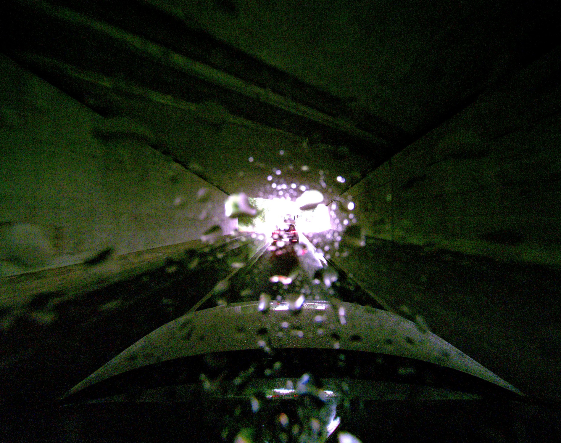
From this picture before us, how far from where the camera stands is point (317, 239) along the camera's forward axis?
1595 cm

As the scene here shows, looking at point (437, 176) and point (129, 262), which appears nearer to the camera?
point (129, 262)

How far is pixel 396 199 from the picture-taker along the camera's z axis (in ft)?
41.6

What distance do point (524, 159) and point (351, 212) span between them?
16.3 meters

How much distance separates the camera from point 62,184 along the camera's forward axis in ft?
22.8

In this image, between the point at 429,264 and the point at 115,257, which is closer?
the point at 429,264

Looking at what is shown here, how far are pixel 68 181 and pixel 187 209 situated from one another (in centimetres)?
838

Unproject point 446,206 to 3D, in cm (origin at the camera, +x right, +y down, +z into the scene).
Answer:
(667, -58, 865)

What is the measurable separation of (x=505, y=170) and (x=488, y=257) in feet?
8.95

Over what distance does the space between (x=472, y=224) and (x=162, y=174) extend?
49.5ft

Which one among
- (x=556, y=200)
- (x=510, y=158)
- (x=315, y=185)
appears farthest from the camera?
(x=315, y=185)

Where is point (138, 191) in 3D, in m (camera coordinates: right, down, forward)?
(-7.28, -1.41, 10.47)

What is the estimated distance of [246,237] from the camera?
20733 millimetres

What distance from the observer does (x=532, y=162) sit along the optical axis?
219 inches

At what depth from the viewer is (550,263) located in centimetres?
524

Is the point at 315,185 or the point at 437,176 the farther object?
the point at 315,185

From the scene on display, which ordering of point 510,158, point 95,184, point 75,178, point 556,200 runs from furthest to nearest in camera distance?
point 95,184
point 75,178
point 510,158
point 556,200

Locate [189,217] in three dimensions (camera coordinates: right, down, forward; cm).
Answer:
(-710, -21, 1574)

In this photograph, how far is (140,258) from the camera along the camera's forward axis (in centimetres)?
884

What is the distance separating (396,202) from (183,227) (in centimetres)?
1418

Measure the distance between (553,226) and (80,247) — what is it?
556 inches

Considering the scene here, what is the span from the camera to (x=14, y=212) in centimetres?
573

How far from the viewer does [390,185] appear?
1341 centimetres
